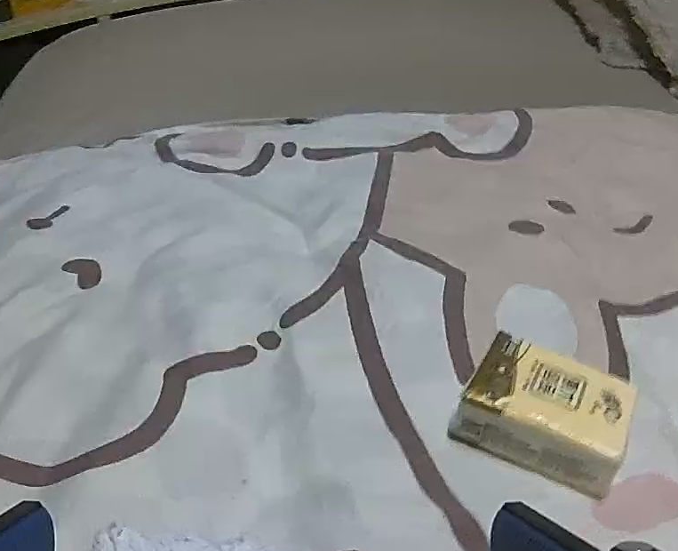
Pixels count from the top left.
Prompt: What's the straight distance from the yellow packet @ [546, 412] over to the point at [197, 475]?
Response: I get 14.4 centimeters.

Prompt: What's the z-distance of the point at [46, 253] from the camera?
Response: Somewhere near 38.7 centimeters.

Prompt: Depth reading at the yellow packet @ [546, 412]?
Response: Approximately 25.4 centimeters.

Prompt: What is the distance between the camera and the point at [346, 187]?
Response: It's 45.3 centimeters away.

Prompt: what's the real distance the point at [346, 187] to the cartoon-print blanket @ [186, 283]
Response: Approximately 14.1 centimeters.

